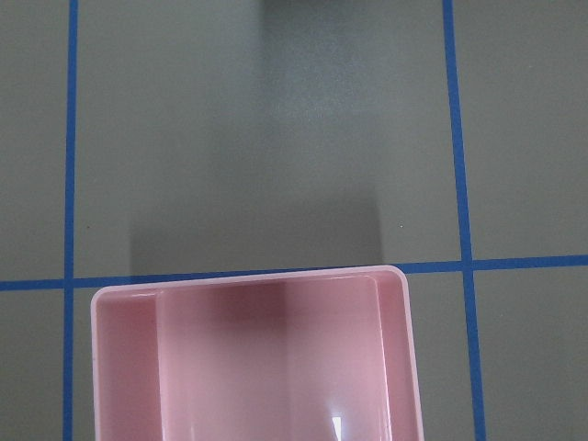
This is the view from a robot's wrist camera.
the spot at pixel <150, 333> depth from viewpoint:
41.7 cm
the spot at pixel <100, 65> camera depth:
46.2 cm
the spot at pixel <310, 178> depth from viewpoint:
43.4 cm
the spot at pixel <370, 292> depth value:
41.8 cm
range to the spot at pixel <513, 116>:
42.4 cm
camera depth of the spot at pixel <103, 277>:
44.2 cm
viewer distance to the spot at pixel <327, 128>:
43.7 cm
